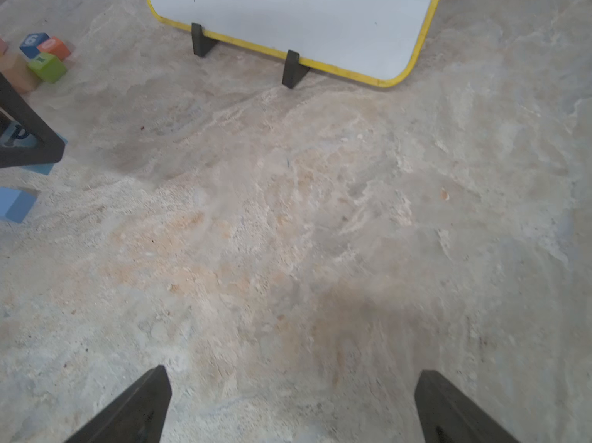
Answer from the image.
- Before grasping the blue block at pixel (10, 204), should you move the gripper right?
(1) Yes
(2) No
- (2) No
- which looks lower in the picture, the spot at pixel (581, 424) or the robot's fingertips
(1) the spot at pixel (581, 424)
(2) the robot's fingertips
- (1) the spot at pixel (581, 424)
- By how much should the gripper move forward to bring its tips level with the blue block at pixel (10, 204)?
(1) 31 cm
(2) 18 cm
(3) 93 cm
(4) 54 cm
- (2) 18 cm
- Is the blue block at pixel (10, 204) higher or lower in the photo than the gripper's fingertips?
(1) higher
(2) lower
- (1) higher
